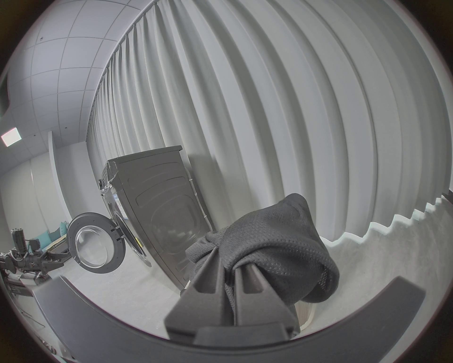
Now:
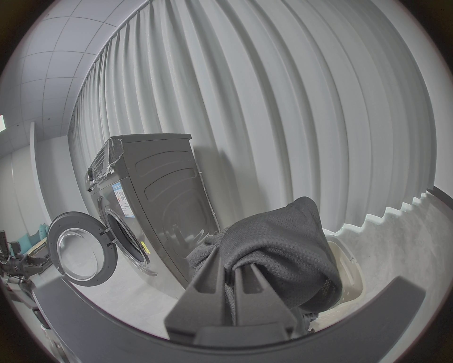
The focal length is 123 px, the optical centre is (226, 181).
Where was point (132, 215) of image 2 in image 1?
[127, 219]
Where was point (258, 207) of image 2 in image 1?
[251, 211]
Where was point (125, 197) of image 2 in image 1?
[121, 205]
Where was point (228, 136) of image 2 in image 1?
[216, 144]
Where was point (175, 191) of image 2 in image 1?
[164, 198]
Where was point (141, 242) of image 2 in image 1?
[137, 239]
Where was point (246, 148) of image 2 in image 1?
[235, 154]
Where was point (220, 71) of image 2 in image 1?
[206, 80]
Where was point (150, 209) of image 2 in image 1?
[141, 214]
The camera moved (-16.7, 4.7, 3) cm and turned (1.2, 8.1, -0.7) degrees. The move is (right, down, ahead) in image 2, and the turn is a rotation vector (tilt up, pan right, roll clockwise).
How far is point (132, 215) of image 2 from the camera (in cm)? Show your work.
In image 1: (127, 219)
Lens distortion: too large to triangulate
Depth by eye ≈ 29.8 cm
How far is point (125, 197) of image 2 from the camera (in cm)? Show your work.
In image 1: (121, 205)
Lens distortion: too large to triangulate
Depth by eye ≈ 28.0 cm
